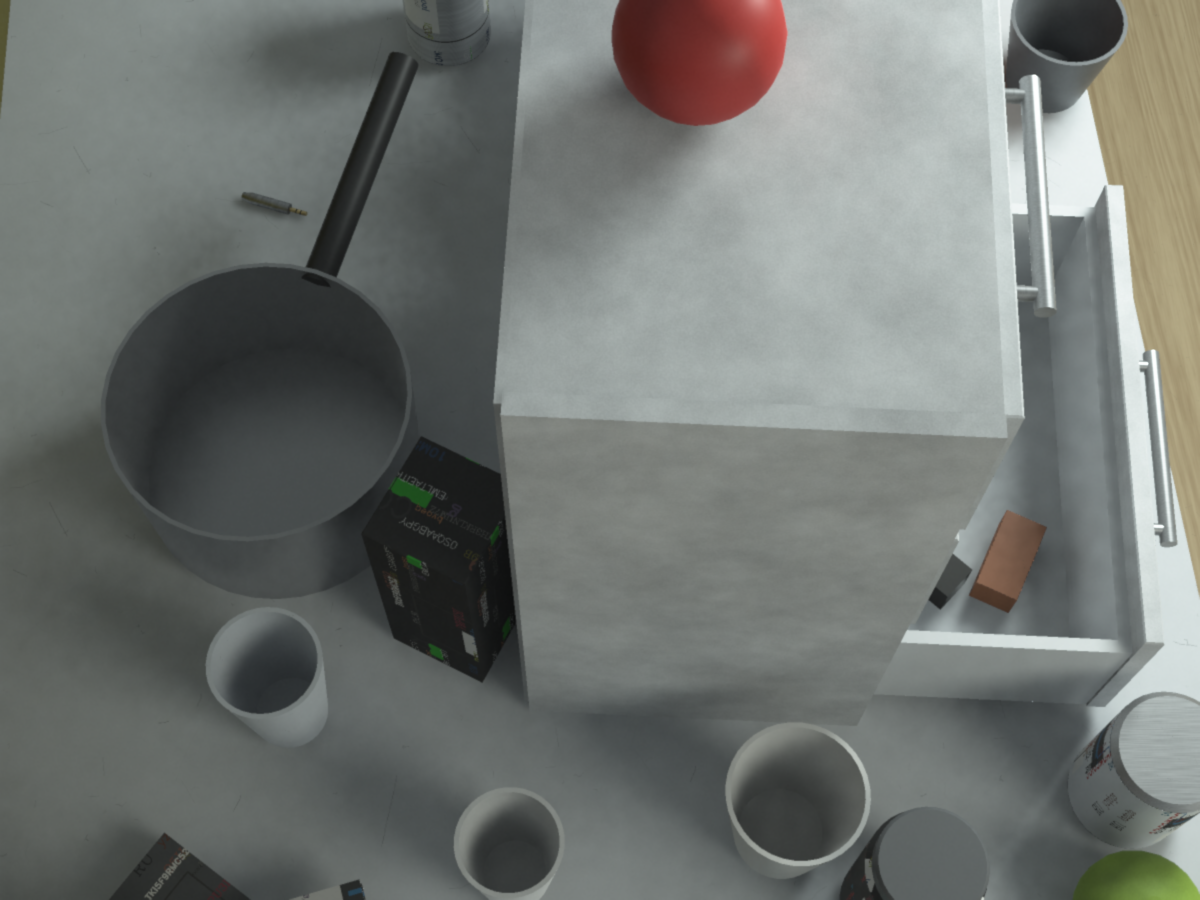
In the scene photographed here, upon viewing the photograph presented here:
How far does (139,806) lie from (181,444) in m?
0.26

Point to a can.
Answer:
[1140,772]

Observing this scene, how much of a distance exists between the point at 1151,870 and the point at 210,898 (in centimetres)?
57.5

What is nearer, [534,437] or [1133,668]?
[534,437]

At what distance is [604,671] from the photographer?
1080mm

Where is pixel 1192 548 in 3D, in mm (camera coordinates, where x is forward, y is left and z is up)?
(1929, -651, -108)

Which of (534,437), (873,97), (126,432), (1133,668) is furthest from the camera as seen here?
(126,432)

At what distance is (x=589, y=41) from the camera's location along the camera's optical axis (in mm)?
836

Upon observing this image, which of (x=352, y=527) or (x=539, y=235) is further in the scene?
(x=352, y=527)

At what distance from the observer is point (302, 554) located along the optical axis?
1129mm

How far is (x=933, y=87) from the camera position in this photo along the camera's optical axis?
827mm

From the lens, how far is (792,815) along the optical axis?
113.5 centimetres

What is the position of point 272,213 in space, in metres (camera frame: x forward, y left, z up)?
(1.324, 0.247, 0.178)

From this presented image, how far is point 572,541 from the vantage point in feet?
2.90

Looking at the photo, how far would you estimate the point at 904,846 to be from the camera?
3.263ft

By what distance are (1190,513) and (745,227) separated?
4.283 feet

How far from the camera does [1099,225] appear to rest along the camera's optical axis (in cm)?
117.9

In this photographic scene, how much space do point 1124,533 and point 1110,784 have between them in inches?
6.05
